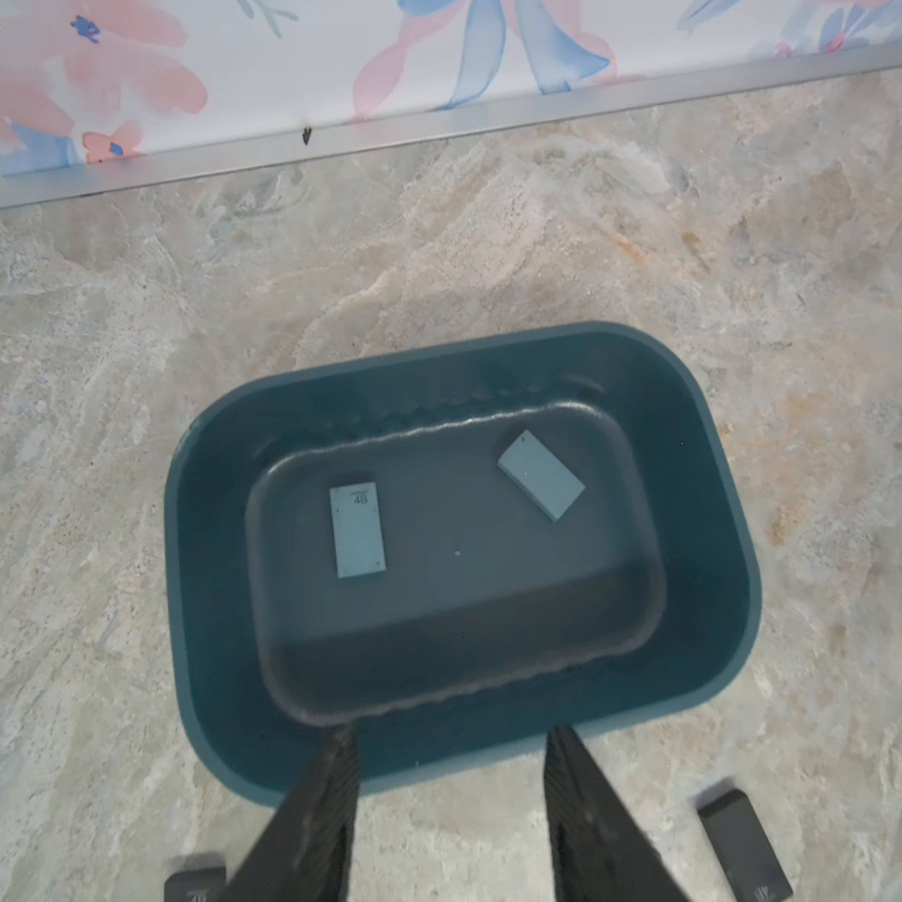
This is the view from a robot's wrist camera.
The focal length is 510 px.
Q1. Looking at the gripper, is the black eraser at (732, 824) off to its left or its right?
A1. right

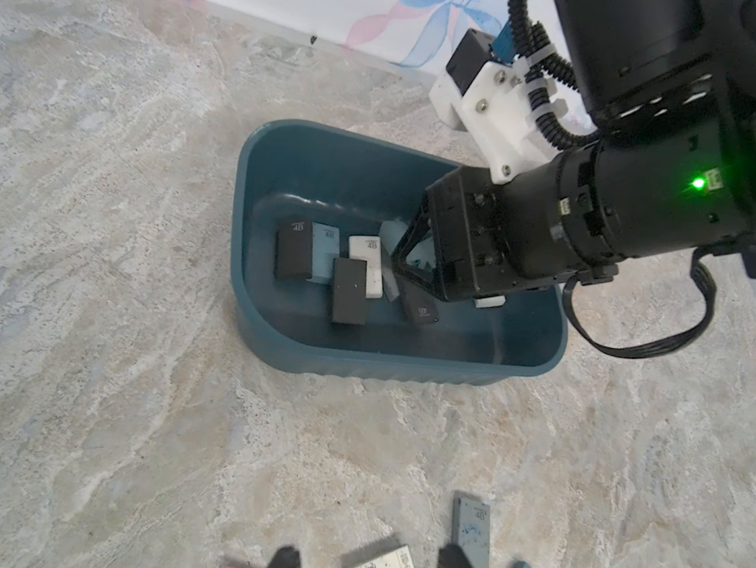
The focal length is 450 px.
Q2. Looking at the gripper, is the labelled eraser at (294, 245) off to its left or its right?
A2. left

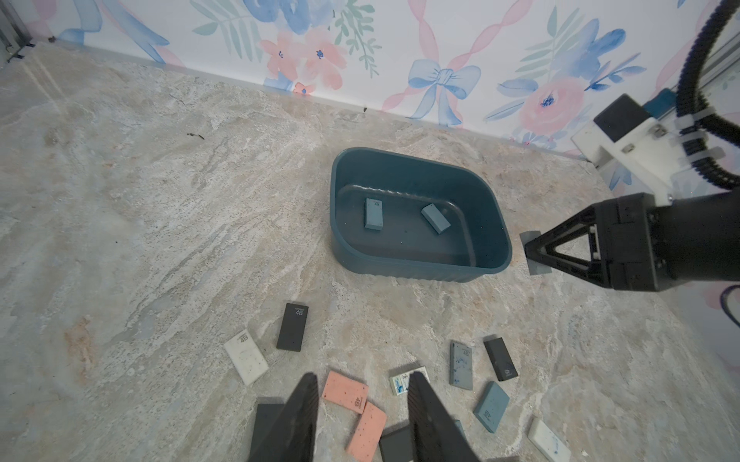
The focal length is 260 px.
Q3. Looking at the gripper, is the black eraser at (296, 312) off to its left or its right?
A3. left

